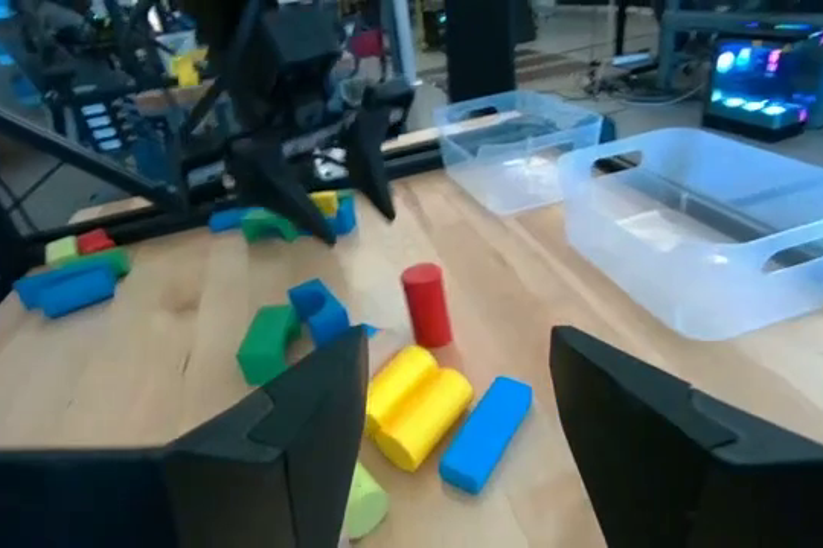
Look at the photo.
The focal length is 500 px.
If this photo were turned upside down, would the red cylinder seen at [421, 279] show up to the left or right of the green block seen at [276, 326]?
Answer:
Left.
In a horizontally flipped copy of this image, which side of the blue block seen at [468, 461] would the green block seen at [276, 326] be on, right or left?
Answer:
Right.
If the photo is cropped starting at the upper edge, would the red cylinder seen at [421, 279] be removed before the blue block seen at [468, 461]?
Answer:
Yes.
